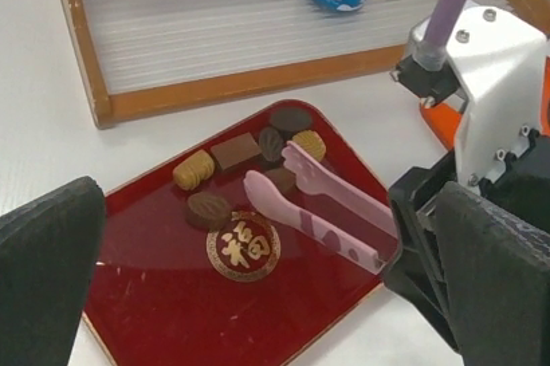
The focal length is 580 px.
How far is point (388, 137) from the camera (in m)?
0.521
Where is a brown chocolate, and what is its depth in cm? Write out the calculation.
Location: (239, 149)
Opposite edges: (216, 160), (255, 140)
Apparent span = √((255 - 216)² + (160 - 140)²) = 44 px
Physical span ≈ 3.6 cm
Depth = focal length × physical span / apparent span = 580 × 3.6 / 44 = 47.5 cm
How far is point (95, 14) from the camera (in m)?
0.515
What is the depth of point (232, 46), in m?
0.533
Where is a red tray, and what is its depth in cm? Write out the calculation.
Location: (199, 327)
Opposite edges: (154, 170), (303, 348)
Apparent span = √((303 - 154)² + (348 - 170)²) = 232 px
Physical span ≈ 16.9 cm
Depth = focal length × physical span / apparent span = 580 × 16.9 / 232 = 42.2 cm
